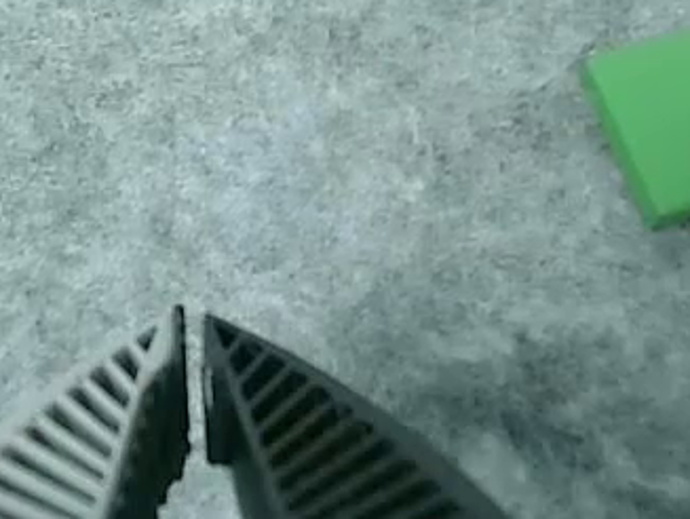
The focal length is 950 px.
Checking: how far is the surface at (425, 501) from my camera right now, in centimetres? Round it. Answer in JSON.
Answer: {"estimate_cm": 10}
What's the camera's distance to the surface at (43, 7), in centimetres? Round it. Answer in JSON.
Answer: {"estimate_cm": 23}
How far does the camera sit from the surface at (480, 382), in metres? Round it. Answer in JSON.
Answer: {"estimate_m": 0.18}
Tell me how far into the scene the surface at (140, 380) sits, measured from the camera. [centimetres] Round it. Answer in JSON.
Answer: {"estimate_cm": 11}
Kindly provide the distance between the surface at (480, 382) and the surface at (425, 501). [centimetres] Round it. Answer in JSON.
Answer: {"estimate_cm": 9}
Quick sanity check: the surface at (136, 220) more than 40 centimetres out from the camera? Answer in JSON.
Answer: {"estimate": false}
